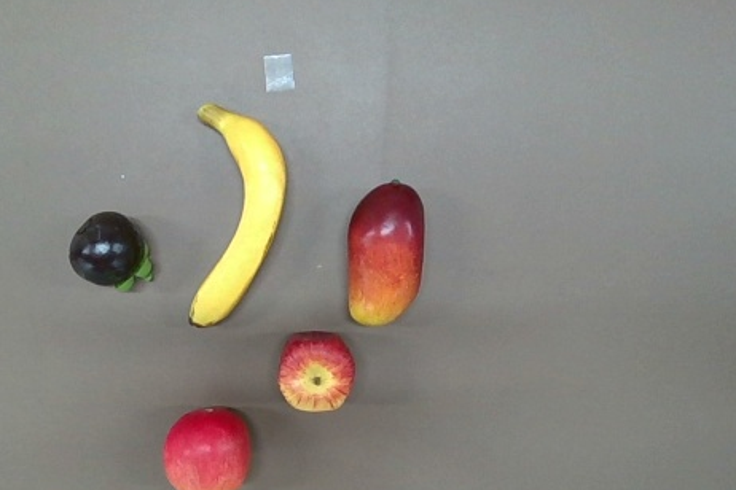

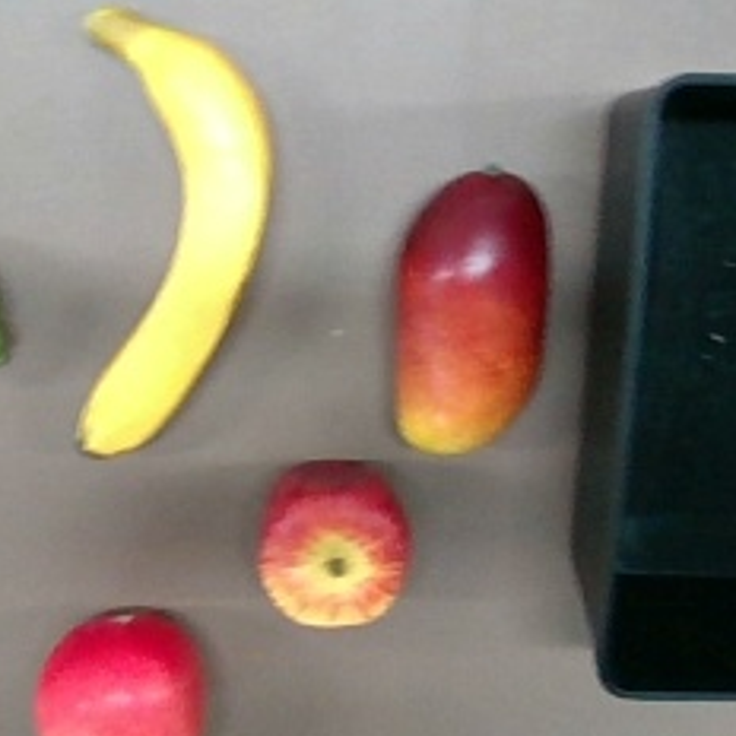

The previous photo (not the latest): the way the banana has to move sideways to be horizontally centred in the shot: right.
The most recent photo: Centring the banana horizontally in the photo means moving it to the right.
